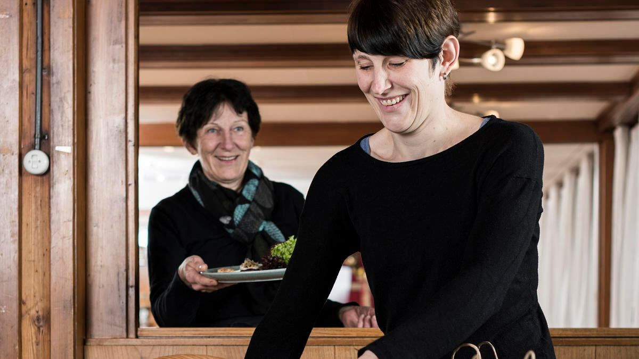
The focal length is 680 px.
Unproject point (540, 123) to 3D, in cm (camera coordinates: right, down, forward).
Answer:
(206, -52, 634)

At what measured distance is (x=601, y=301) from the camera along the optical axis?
19.5 ft

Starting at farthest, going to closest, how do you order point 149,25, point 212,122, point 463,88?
point 463,88 → point 149,25 → point 212,122

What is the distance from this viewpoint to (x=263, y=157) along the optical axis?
7.29m

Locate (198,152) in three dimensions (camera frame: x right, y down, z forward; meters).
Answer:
(-0.41, -0.09, 2.31)

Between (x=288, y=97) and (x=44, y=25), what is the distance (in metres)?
3.36

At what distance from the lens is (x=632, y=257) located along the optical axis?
5316 millimetres

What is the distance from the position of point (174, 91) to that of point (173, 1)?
254 centimetres

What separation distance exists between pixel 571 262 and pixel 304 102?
411 centimetres

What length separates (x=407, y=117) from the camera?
43.7 inches

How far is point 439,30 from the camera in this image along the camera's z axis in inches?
42.0

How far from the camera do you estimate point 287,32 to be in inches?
161

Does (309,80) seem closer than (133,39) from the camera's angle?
No

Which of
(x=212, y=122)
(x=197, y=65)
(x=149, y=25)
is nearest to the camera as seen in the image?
(x=212, y=122)

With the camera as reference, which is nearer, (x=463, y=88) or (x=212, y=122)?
(x=212, y=122)

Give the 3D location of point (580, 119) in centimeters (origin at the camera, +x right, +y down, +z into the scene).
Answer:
(244, -56, 638)

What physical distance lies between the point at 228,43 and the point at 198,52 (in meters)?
0.20

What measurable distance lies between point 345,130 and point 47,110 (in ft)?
14.5

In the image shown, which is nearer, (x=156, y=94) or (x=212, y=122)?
(x=212, y=122)

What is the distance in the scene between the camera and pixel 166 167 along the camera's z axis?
22.0ft

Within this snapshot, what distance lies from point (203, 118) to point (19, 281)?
754 mm

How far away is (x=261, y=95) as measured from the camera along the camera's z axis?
207 inches

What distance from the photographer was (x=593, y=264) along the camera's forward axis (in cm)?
661
